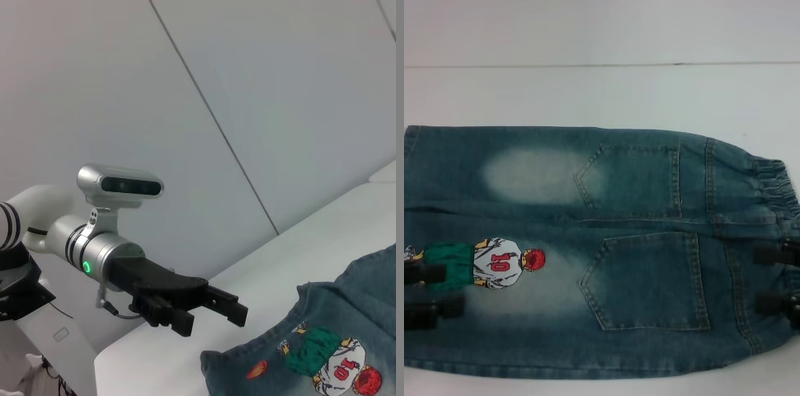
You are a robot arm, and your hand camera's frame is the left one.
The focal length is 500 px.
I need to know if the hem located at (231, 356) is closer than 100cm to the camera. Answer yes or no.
yes

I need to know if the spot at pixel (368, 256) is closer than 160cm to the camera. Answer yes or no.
yes

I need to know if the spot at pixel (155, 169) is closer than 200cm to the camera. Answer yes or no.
yes

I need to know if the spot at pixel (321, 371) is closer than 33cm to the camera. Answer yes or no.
no

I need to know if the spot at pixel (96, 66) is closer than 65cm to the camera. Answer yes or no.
no

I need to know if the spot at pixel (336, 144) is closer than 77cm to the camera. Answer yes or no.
no

